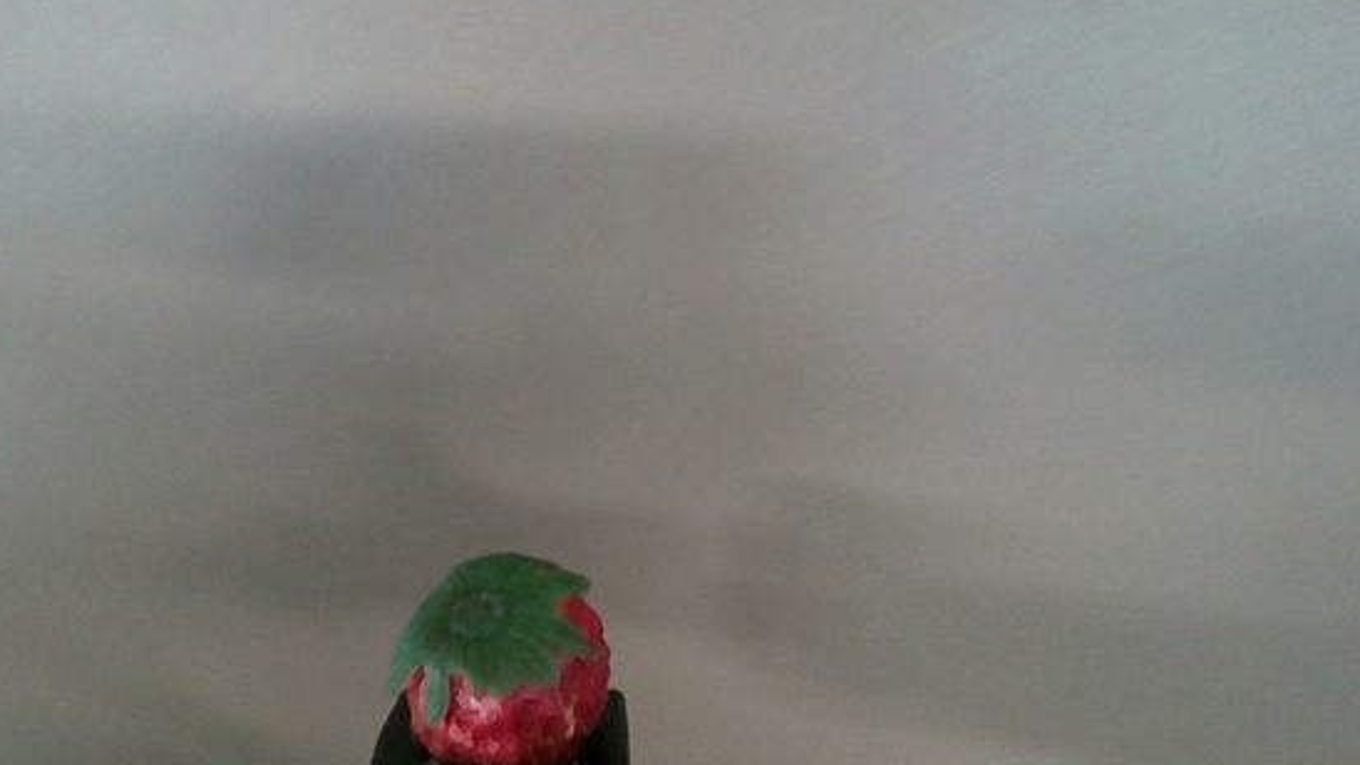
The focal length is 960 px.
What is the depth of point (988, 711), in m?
0.22
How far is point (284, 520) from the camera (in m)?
0.25
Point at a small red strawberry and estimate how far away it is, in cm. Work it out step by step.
Location: (500, 661)
Edge pixels: (412, 620), (601, 715)
Size in pixels = √((601 - 412)² + (715 - 620)²) = 212 px
Actual size ≈ 3.1 cm
Depth = focal length × actual size / size in pixels = 960 × 3.1 / 212 = 14.0 cm
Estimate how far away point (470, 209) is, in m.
0.21
